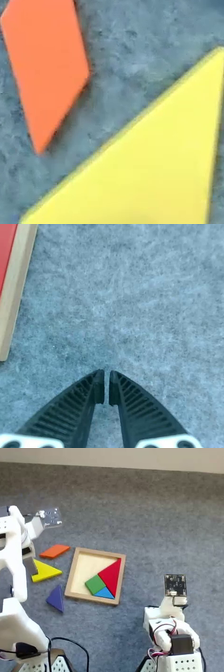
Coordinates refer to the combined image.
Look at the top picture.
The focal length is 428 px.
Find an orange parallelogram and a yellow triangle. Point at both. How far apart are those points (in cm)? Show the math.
Orange parallelogram: at (46, 53), depth: about 14.8 cm
Yellow triangle: at (148, 173), depth: about 15.9 cm
Offset across the image: about 5.6 cm
Depth offset = 15.9 - 14.8 = 1.1 cm
Total distance = sqrt(offset across the image^2 + depth offset^2) = sqrt(5.6^2 + 1.1^2) = 5.7 cm
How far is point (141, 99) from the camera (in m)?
0.156
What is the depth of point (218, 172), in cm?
16.4
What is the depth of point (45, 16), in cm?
14.4
